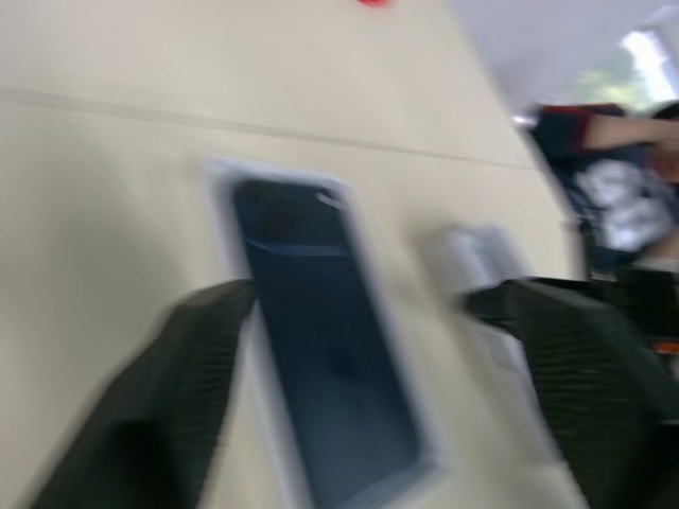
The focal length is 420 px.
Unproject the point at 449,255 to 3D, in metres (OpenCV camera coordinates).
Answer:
(0.084, -0.001, 0.321)

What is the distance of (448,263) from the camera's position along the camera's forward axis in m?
0.32

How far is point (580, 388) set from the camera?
71 millimetres

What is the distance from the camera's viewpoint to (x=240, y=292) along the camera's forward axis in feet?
0.31

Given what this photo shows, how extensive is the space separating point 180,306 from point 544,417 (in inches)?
3.04

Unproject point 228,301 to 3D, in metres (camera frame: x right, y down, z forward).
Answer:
(-0.023, 0.009, 0.086)

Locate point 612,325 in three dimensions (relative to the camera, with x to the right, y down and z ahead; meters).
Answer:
(0.046, 0.012, 0.069)

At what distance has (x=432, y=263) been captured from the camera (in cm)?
32.4

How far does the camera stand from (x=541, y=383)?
8.6cm

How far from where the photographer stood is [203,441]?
0.07 meters

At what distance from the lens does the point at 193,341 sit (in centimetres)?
6.8

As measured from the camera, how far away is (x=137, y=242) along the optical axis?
177 millimetres

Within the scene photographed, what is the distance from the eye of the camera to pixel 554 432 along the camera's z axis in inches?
3.21
